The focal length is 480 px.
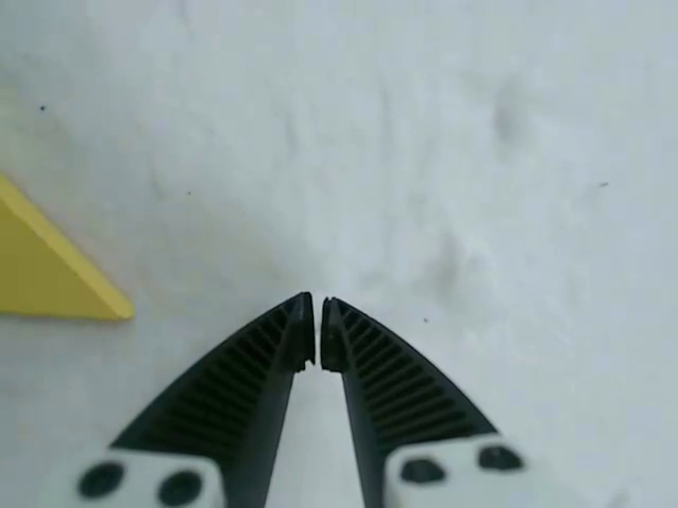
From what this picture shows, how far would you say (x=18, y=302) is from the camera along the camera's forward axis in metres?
0.129

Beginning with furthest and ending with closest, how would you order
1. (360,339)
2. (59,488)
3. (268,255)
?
(268,255)
(360,339)
(59,488)

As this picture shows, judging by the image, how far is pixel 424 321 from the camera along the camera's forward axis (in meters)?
0.138

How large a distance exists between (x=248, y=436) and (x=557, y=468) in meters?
0.105

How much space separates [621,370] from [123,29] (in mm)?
170

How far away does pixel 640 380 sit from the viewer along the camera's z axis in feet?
0.475

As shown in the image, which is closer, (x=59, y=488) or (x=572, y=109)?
(x=59, y=488)

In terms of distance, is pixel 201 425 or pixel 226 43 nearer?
pixel 201 425

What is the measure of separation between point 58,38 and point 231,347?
93 millimetres

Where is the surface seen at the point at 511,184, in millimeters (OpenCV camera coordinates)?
(45, -20, 135)

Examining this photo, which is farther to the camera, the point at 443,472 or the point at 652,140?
the point at 652,140

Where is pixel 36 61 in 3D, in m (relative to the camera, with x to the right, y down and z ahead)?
(-0.082, -0.050, 0.124)

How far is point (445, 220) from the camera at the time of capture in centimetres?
13.5

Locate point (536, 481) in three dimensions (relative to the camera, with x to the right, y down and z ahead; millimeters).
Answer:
(30, 36, 77)

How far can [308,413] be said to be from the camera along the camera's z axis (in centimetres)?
14.0

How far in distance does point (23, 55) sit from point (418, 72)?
10.4cm

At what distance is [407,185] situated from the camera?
0.134 meters

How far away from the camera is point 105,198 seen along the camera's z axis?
13.0cm

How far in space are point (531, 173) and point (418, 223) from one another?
0.035 metres

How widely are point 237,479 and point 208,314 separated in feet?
0.201

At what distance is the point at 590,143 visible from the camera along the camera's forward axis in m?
0.135

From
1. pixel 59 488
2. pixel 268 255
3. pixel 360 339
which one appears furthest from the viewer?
pixel 268 255

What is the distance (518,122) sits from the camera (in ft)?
0.438
